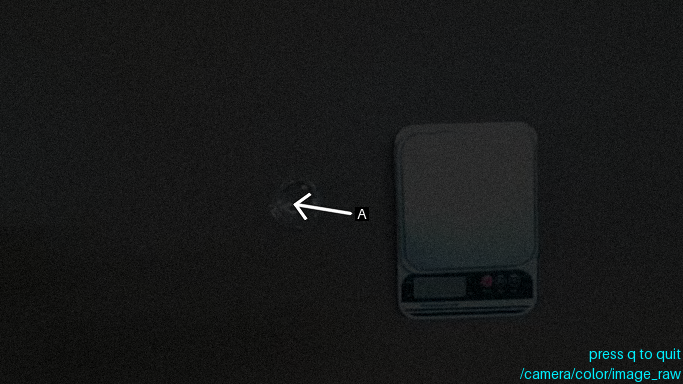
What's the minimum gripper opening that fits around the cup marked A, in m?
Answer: 0.06 meters.
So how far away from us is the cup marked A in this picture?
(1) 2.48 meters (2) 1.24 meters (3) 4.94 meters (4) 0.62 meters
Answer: 4
